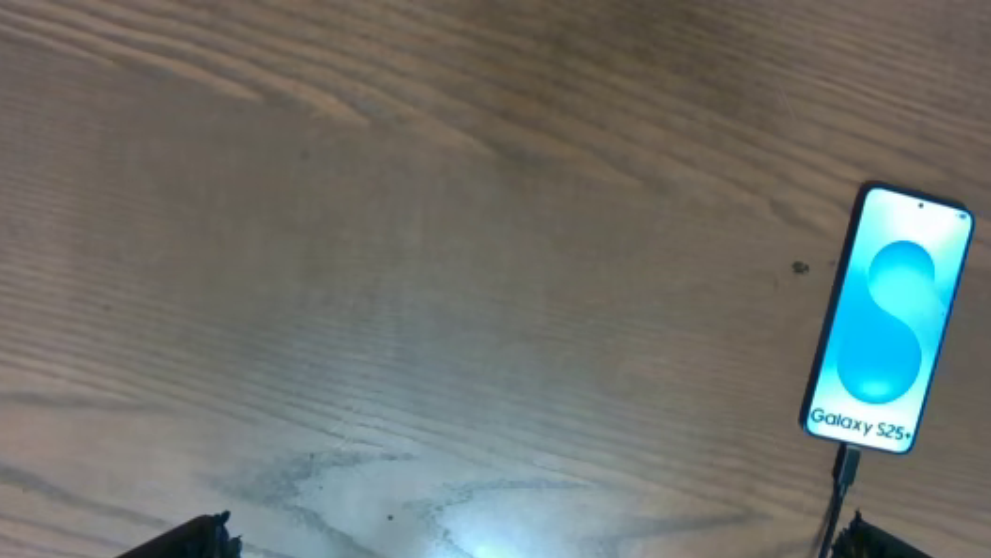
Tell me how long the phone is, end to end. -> 161 mm
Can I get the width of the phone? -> 75 mm
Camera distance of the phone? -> 373 mm
